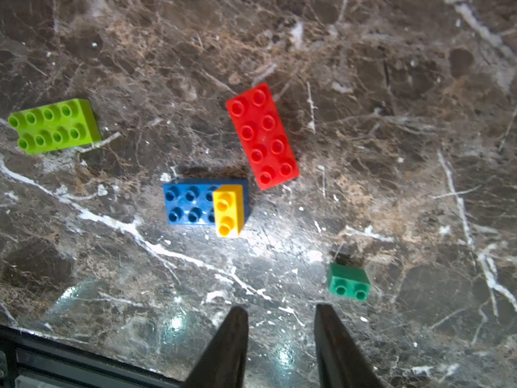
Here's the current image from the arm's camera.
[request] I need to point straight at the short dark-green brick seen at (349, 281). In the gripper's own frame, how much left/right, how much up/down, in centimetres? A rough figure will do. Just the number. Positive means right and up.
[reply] 5, -5
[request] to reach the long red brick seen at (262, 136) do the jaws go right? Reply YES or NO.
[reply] NO
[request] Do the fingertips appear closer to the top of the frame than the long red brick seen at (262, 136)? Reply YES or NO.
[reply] NO
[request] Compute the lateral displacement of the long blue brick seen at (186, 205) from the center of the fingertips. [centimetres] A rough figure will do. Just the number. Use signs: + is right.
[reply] -8
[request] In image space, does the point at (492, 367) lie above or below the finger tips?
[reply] below
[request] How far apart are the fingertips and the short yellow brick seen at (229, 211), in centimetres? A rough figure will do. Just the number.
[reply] 8
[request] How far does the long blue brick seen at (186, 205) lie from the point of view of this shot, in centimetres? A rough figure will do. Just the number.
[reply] 17
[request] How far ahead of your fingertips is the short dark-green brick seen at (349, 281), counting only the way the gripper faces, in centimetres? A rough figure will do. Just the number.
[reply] 7
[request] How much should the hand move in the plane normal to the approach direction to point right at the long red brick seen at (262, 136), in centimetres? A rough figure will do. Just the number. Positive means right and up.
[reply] -1, 5
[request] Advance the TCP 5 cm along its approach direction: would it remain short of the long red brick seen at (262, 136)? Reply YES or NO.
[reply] YES
